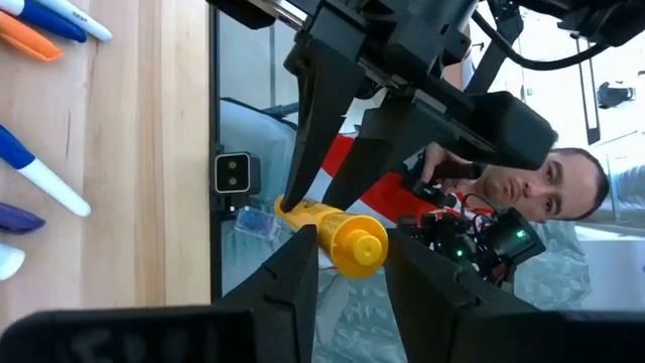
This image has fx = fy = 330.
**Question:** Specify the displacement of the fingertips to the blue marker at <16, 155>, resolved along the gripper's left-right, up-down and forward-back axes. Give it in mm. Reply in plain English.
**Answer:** Seen from the gripper's frame, the fingertips reach the blue marker at <16, 155> by moving 197 millimetres left, 5 millimetres up and 92 millimetres forward.

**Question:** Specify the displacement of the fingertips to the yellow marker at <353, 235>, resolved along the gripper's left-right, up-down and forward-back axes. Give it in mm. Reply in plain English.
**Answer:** Seen from the gripper's frame, the fingertips reach the yellow marker at <353, 235> by moving 2 millimetres left, 8 millimetres up and 11 millimetres back.

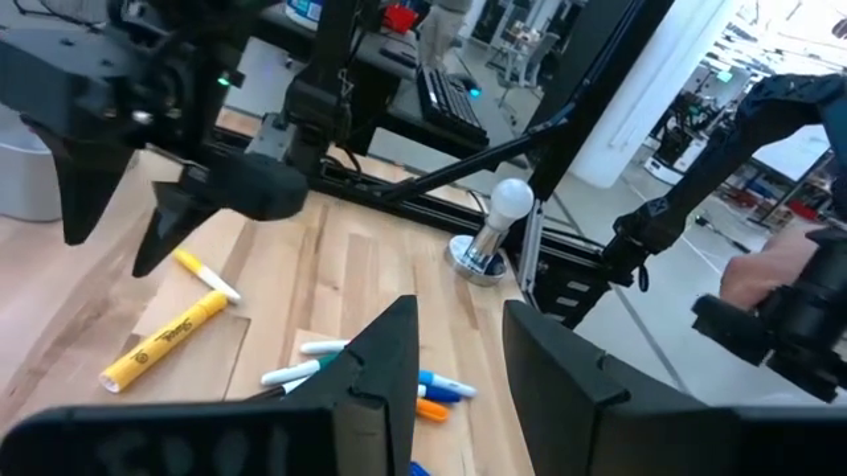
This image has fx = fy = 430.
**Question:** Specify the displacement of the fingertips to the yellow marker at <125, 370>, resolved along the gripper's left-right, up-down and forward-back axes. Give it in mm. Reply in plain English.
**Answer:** Seen from the gripper's frame, the fingertips reach the yellow marker at <125, 370> by moving 233 millimetres left, 140 millimetres down and 164 millimetres forward.

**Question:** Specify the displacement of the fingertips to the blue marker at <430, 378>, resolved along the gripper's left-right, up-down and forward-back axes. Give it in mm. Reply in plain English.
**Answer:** Seen from the gripper's frame, the fingertips reach the blue marker at <430, 378> by moving 8 millimetres left, 221 millimetres down and 262 millimetres forward.

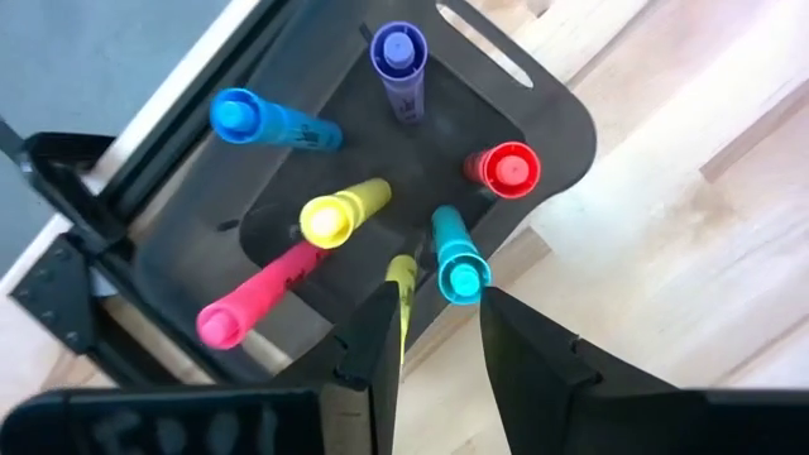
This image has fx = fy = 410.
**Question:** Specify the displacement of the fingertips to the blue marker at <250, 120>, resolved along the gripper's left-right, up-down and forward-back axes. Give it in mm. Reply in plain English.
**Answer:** Seen from the gripper's frame, the fingertips reach the blue marker at <250, 120> by moving 64 millimetres left, 43 millimetres up and 46 millimetres forward.

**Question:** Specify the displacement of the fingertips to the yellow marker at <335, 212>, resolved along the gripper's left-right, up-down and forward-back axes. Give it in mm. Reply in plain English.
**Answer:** Seen from the gripper's frame, the fingertips reach the yellow marker at <335, 212> by moving 35 millimetres left, 13 millimetres up and 39 millimetres forward.

